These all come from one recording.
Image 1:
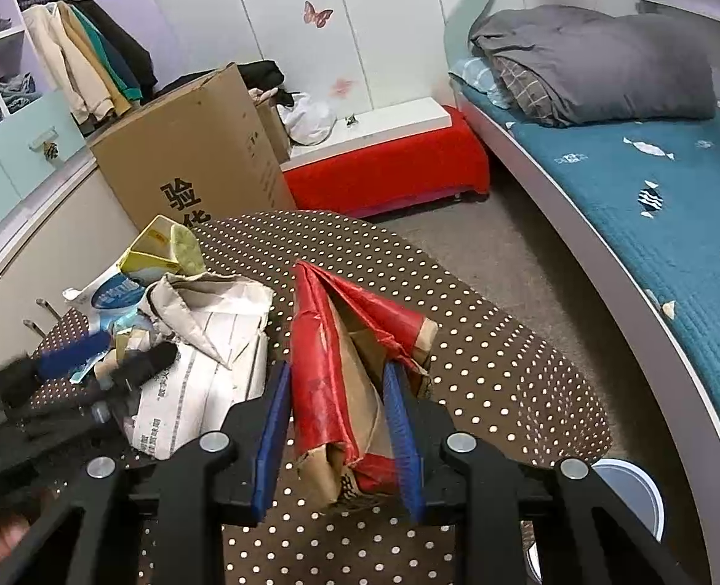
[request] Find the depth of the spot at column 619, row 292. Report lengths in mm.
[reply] I'd estimate 635 millimetres.
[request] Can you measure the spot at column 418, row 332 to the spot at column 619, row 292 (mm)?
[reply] Best guess: 719 millimetres.
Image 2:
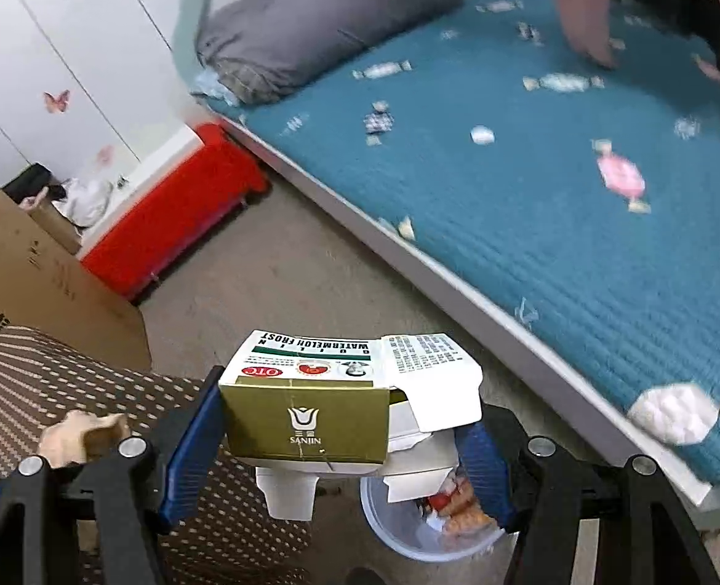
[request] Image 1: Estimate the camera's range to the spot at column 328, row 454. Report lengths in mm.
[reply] About 100 millimetres from the camera.
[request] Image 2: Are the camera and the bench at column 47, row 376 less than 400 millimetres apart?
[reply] Yes
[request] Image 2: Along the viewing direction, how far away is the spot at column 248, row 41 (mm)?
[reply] Estimated at 919 millimetres.
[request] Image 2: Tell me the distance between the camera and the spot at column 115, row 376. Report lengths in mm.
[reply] Close to 260 millimetres.
